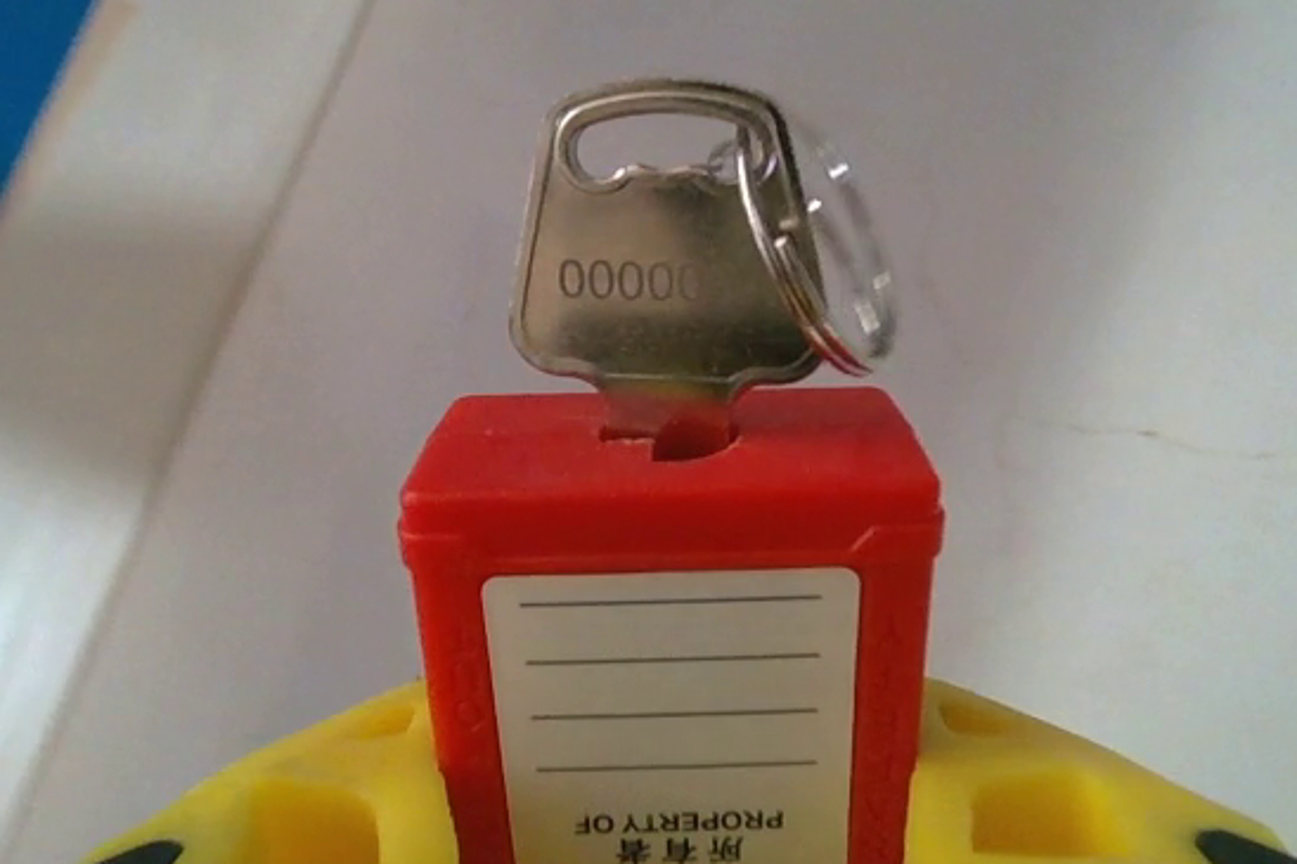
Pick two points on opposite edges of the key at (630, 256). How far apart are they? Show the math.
Actual size ≈ 1.9 cm
Endpoints: (523, 243), (770, 274)
Size in pixels = √((770 - 523)² + (274 - 243)²) = 249 px
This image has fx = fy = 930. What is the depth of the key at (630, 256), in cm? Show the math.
Distance = focal length · actual size / size in pixels = 930 · 1.9 / 249 = 7.1 cm
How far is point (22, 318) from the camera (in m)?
0.485
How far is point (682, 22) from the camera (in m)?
0.378
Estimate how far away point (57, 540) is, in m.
0.514
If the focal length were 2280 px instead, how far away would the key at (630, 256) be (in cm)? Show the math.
Distance = focal length · actual size / size in pixels = 2280 · 1.9 / 249 = 17.4 cm
